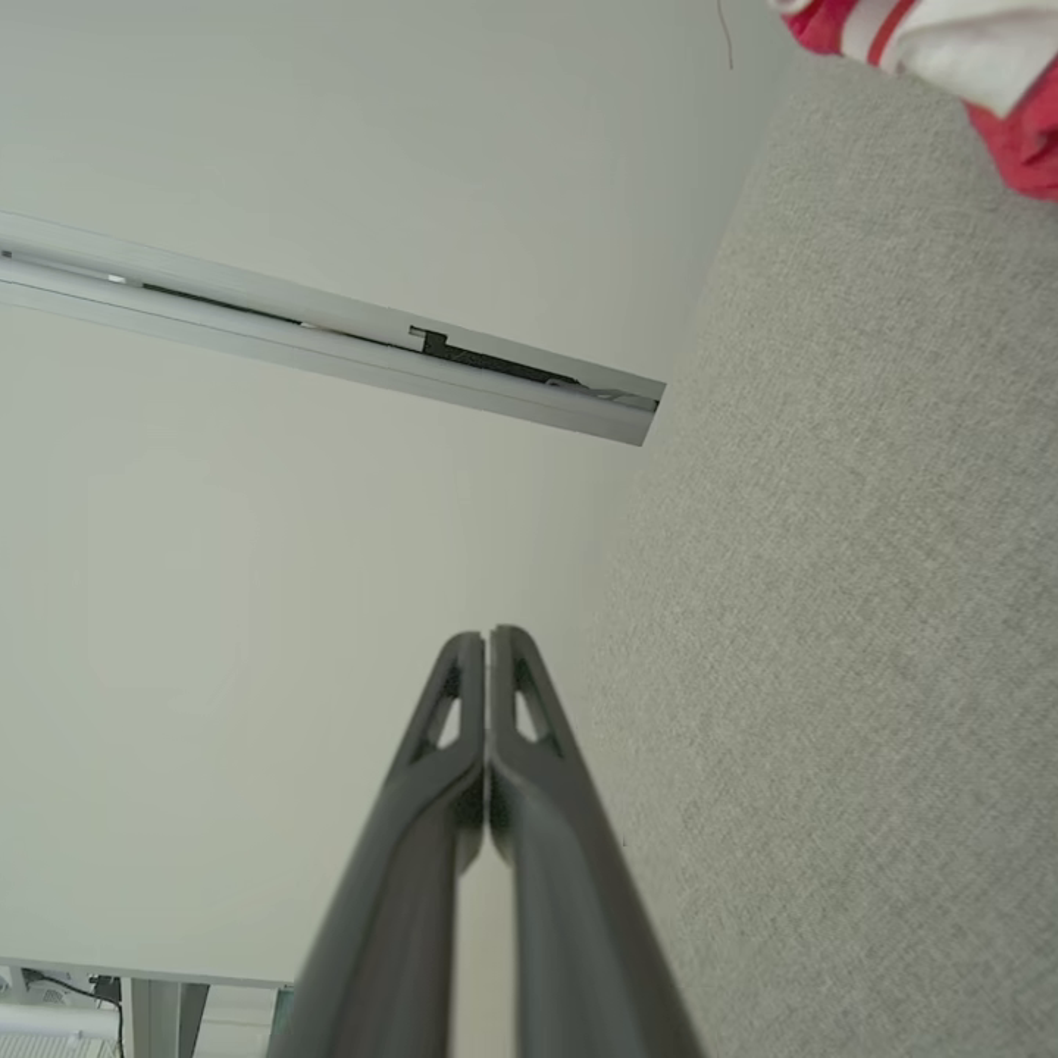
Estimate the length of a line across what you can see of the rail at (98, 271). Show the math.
Real size ≈ 7.0 cm
Edge pixels: (88, 319), (106, 237)
Size in pixels = sqrt((106 - 88)^2 + (319 - 237)^2) = 84 px
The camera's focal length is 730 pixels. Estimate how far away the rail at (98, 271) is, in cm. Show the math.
Depth = focal length * real size / size in pixels = 730 * 7.0 / 84 = 60.8 cm
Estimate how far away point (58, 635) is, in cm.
76.7
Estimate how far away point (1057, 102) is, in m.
0.137
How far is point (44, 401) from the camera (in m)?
0.661
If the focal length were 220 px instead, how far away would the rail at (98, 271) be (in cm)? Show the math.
Depth = focal length * real size / size in pixels = 220 * 7.0 / 84 = 18.3 cm
